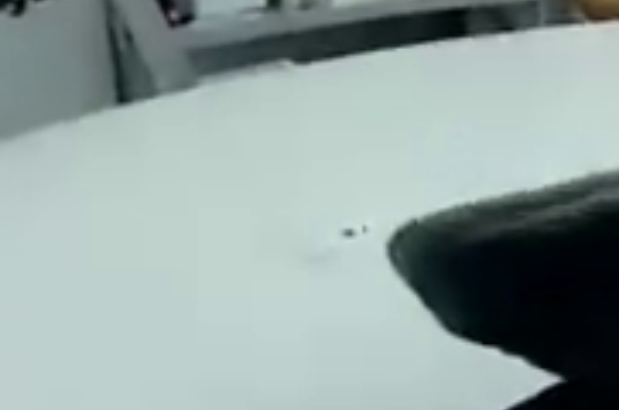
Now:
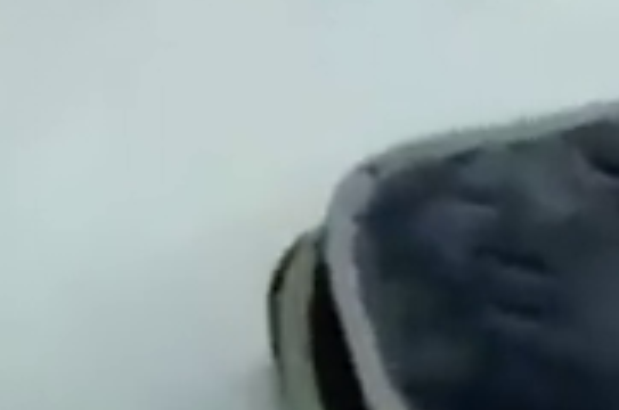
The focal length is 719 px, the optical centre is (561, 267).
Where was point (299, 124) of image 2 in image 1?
[100, 393]
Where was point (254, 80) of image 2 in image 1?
[61, 340]
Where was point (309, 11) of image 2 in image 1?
[113, 264]
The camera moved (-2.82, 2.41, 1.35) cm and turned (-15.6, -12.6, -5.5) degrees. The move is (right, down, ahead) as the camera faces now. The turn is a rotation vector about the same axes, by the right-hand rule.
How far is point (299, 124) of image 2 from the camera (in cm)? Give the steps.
Same point in image 1: (100, 393)
Lens distortion: too large to triangulate
Estimated depth ~ 31.7 cm
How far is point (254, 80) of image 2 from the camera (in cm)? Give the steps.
Same point in image 1: (61, 340)
Lens distortion: too large to triangulate
Estimated depth ~ 35.6 cm
